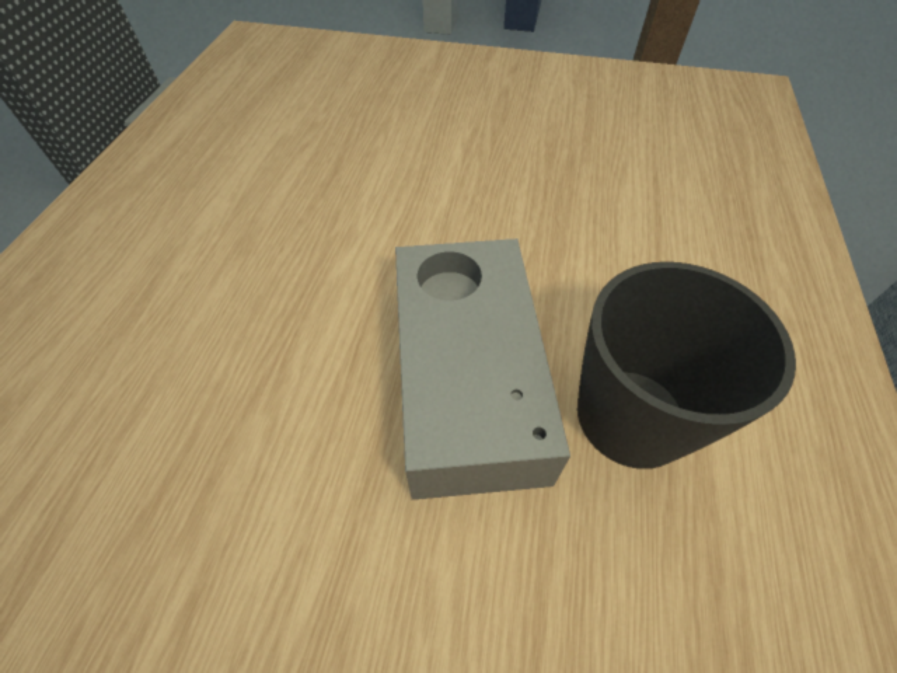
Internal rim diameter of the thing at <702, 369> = 3 inches
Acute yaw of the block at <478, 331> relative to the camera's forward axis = 5°
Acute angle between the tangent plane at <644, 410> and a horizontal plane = 86°
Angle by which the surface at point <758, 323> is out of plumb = 5°
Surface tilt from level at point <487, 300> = 0°
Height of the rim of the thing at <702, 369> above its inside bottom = 3 inches
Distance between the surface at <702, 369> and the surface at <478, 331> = 5 inches
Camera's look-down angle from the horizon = 56°
